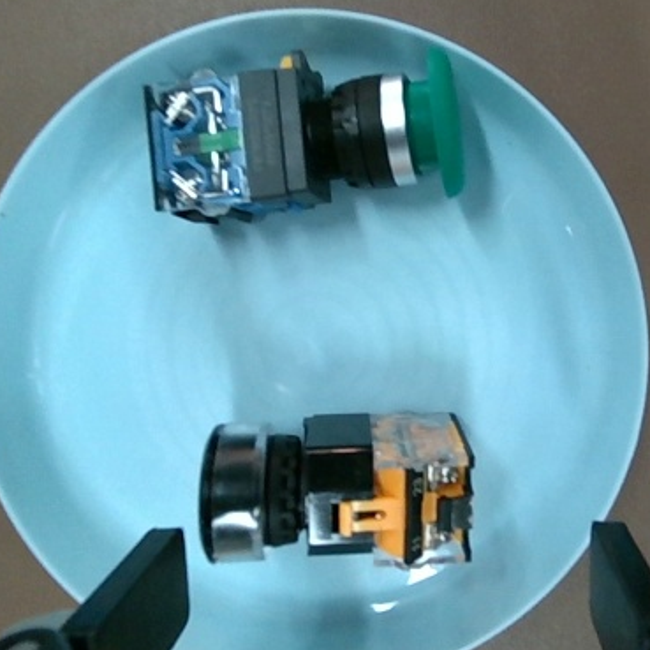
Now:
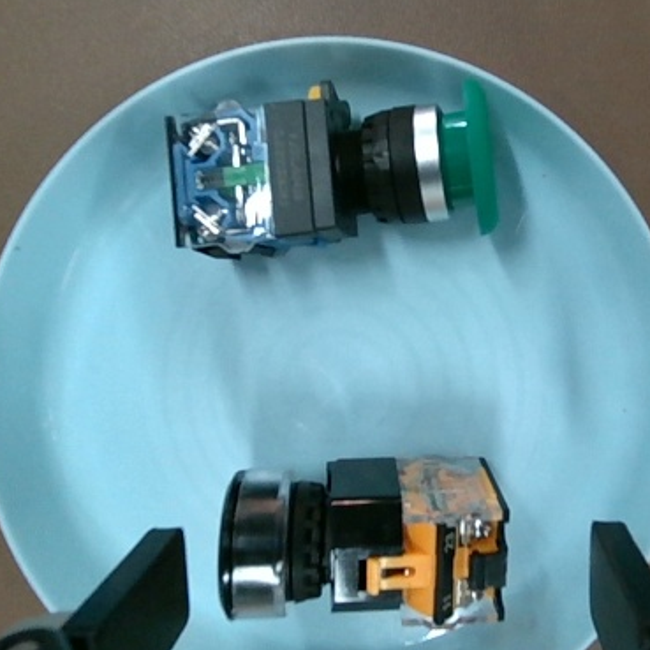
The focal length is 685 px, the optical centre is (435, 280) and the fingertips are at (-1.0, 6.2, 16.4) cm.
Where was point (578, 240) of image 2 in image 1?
[542, 205]
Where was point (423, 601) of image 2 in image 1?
[394, 543]
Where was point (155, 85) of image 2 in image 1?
[133, 56]
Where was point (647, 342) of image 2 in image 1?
[607, 304]
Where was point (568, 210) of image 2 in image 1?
[532, 176]
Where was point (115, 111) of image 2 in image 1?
[95, 82]
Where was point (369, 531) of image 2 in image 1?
[342, 477]
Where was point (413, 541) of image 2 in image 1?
[383, 486]
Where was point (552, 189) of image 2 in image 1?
[516, 156]
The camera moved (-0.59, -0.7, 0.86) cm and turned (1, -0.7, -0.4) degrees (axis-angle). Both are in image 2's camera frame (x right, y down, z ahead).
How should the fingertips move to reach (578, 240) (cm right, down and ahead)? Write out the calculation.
Same point in image 1: (542, 205)
Lens distortion: small
With the camera's turn undone = (542, 205) rotated by (-1, 0.7, 0.4) degrees = (551, 218)
Shift in x = 551 - 578 = -27 px
Pixels from centre = 551 - 435 = 116 px
Depth = (focal length · move right - pixels from centre · move ahead) / shift = (685 · (-0.59) - 116 · 0.86) / (-27) = (-404.15 - 99.76) / (-27) = -503.91 / (-27) = 18.7 cm
Right of the camera = (x - centre x) · depth / focal length = (578 - 435) · 18.7 / 685 = 3.9 cm
Down from the camera = (y - centre y) · depth / focal length = (240 - 280) · 18.7 / 685 = -1.1 cm
Offset = (right, down, depth) - fingertips = (3.9, -1.1, 18.7) - (-1.0, 6.2, 16.4) = (4.9, -7.3, 2.3) cm
Would the fingertips close on that exact spot? no
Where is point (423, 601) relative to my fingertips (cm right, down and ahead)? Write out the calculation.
Same point in image 1: (394, 543)
Lens distortion: small
With the camera's turn undone = (394, 543) rotated by (-1, 0.7, 0.4) degrees = (400, 556)
Shift in y = 556 - 601 = -45 px
Pixels from centre = 556 - 280 = 276 px
Depth = (focal length · move down - pixels from centre · move ahead) / shift = (685 · (-0.7) - 276 · 0.86) / (-45) = (-479.5 - 237.36) / (-45) = -716.86 / (-45) = 15.9 cm
Right of the camera = (x - centre x) · depth / focal length = (423 - 435) · 15.9 / 685 = -0.3 cm
Down from the camera = (y - centre y) · depth / focal length = (601 - 280) · 15.9 / 685 = 7.5 cm
Offset = (right, down, depth) - fingertips = (-0.3, 7.5, 15.9) - (-1.0, 6.2, 16.4) = (0.7, 1.3, -0.5) cm
Would the fingertips close on that exact spot? maybe
